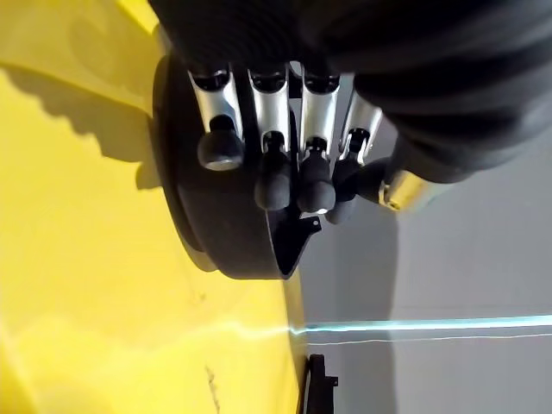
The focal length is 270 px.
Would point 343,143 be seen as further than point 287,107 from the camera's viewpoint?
Yes

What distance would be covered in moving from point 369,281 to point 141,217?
772mm

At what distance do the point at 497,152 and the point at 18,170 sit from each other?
0.388ft

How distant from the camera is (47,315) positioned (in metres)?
0.077

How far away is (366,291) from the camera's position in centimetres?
80.6

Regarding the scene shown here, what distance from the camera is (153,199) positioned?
0.127 m

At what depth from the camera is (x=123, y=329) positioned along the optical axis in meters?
0.103

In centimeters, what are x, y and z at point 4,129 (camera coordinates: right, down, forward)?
(-7.2, -2.4, 6.9)

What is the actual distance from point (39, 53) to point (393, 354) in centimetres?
95.8

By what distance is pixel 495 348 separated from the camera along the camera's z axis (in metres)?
0.788

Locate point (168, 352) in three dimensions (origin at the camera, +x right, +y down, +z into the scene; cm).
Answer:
(-5.5, 6.1, 12.9)

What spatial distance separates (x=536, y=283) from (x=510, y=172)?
322 mm

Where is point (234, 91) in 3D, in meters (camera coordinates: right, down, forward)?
(-0.019, -0.052, 0.106)

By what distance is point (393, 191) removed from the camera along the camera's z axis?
10.0 cm

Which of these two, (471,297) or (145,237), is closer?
(145,237)

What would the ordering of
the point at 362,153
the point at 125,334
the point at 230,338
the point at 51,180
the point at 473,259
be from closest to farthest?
the point at 51,180 < the point at 125,334 < the point at 362,153 < the point at 230,338 < the point at 473,259

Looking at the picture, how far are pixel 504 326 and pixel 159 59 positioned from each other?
3.351ft

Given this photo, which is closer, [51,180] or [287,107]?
[51,180]

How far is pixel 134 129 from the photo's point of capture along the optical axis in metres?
0.118

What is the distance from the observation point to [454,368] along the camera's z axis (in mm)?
807

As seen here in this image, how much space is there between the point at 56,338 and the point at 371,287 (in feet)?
2.658

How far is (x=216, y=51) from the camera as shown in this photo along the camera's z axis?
0.067 meters

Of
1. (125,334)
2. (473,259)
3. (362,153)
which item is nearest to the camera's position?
(125,334)
